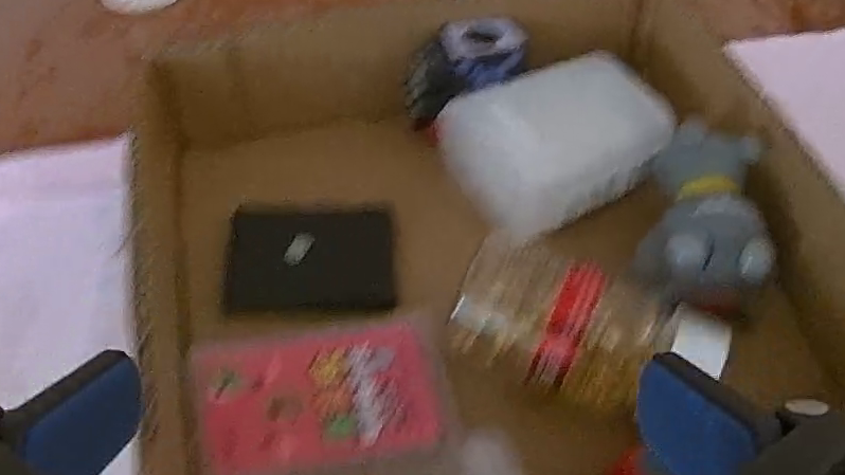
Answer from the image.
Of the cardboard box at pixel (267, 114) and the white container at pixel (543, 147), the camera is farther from the cardboard box.
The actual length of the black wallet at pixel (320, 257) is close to 0.07 m.
